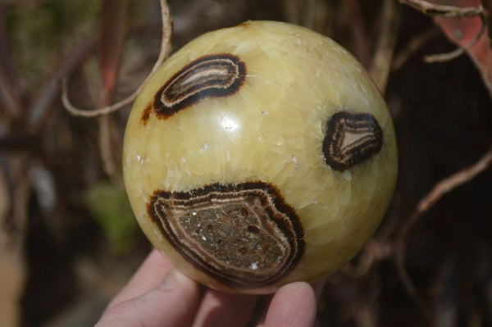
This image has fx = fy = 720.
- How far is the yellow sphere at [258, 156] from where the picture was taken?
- Roughly 239mm
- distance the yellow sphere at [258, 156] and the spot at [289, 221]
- Roughly 25mm
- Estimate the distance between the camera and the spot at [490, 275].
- Roughly 350mm
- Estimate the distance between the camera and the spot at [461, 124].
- Roughly 350mm
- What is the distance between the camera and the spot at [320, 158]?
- Roughly 243mm
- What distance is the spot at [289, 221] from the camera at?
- Roughly 246mm
